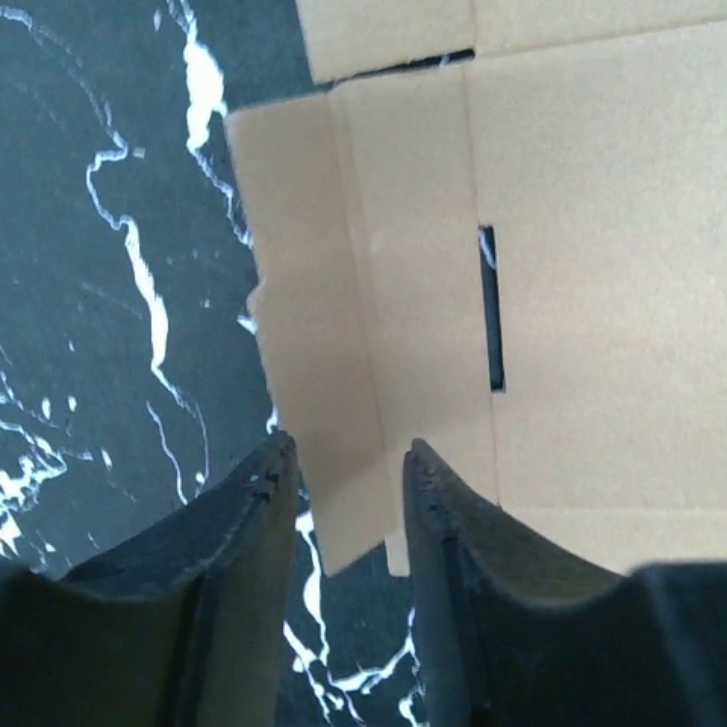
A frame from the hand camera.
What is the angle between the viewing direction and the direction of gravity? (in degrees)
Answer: about 25 deg
